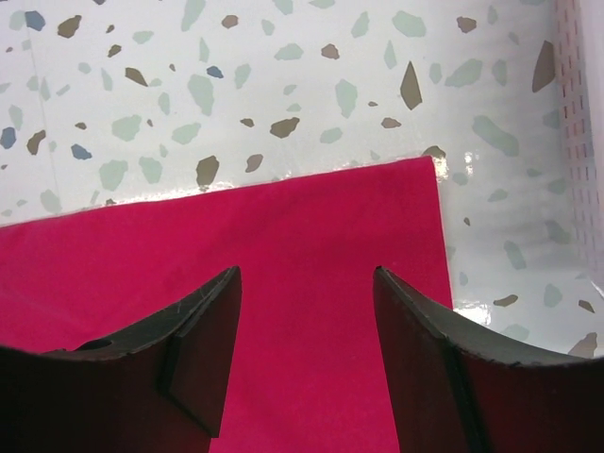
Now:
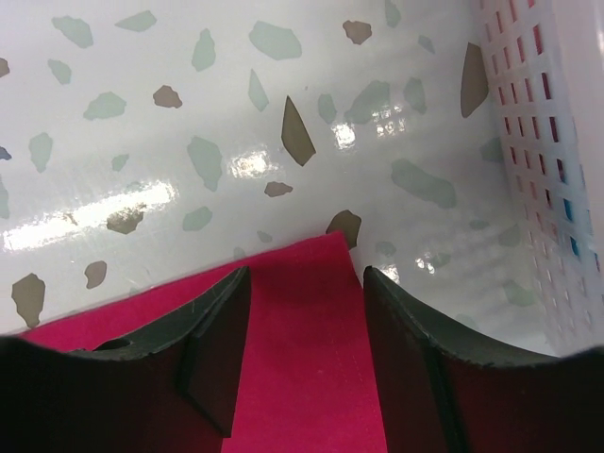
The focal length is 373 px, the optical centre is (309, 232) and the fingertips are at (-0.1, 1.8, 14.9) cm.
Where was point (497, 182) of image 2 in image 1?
[553, 143]
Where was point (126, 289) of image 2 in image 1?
[271, 177]
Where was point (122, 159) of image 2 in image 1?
[291, 88]
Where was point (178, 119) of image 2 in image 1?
[334, 67]
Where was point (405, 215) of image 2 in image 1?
[478, 156]
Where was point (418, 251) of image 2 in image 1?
[483, 185]
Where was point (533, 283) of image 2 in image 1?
[571, 227]
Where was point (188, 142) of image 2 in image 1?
[337, 82]
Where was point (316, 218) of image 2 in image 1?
[413, 148]
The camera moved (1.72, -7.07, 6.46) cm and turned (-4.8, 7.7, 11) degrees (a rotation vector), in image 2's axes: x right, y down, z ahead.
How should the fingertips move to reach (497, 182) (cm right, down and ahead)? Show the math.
Match in image 1: (553, 143)
Lens distortion: small
Corrected for the turn = (553, 143) rotated by (4.8, -7.7, -11) degrees = (470, 78)
Disparity in y = 78 − 182 = -104 px
Pixels from centre = 78 − 232 = -154 px
Depth = (focal length × move down − pixels from centre × move ahead) / disparity = (373 × (-7.07) − (-154) × 6.46) / (-104) = (-2637.11 − (-994.84)) / (-104) = -1642.27 / (-104) = 15.8 cm
Right of the camera = (x − centre x) × depth / focal length = (497 − 309) × 15.8 / 373 = 8.0 cm
Down from the camera = (y − centre y) × depth / focal length = (182 − 232) × 15.8 / 373 = -2.1 cm
Offset = (right, down, depth) − fingertips = (8.0, -2.1, 15.8) − (-0.1, 1.8, 14.9) = (8.1, -3.9, 0.9) cm
If I closed now, would that point be between the fingertips? no
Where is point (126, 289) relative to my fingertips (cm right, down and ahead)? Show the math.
Match in image 1: (271, 177)
Lens distortion: small
Corrected for the turn = (271, 177) rotated by (4.8, -7.7, -11) degrees = (205, 157)
Disparity in y = 157 − 289 = -132 px
Pixels from centre = 157 − 232 = -75 px
Depth = (focal length × move down − pixels from centre × move ahead) / disparity = (373 × (-7.07) − (-75) × 6.46) / (-132) = (-2637.11 − (-484.5)) / (-132) = -2152.61 / (-132) = 16.3 cm
Right of the camera = (x − centre x) × depth / focal length = (126 − 309) × 16.3 / 373 = -8.0 cm
Down from the camera = (y − centre y) × depth / focal length = (289 − 232) × 16.3 / 373 = 2.5 cm
Offset = (right, down, depth) − fingertips = (-8.0, 2.5, 16.3) − (-0.1, 1.8, 14.9) = (-7.9, 0.7, 1.4) cm
If I closed now, would that point be between the fingertips? no
